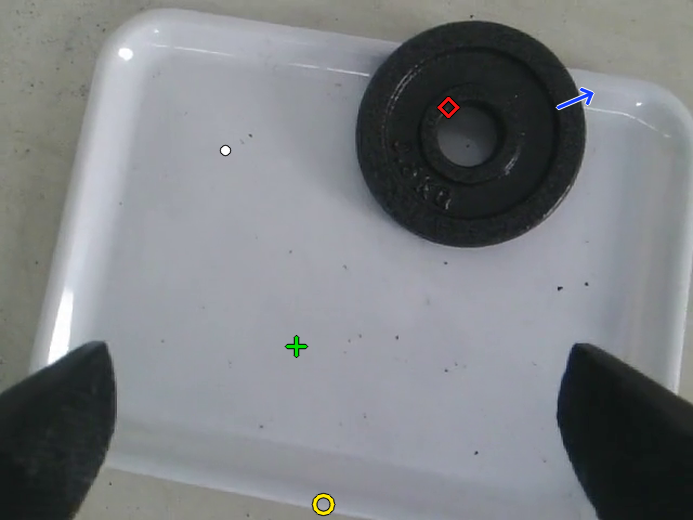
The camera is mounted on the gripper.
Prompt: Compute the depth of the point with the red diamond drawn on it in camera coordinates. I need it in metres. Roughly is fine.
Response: Looks like 0.21 m.

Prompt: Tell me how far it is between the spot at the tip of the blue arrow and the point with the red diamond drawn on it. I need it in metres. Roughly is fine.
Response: 0.07 m or so.

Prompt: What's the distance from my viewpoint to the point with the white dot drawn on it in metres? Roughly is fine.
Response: 0.24 m or so.

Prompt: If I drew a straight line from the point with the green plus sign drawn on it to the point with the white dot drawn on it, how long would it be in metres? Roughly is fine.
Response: I get 0.09 m.

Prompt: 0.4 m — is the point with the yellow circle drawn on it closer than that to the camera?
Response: yes

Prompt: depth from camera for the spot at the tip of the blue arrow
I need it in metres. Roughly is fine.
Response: It's 0.23 m away.

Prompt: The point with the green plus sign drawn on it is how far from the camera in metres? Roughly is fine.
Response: Maybe 0.22 m.

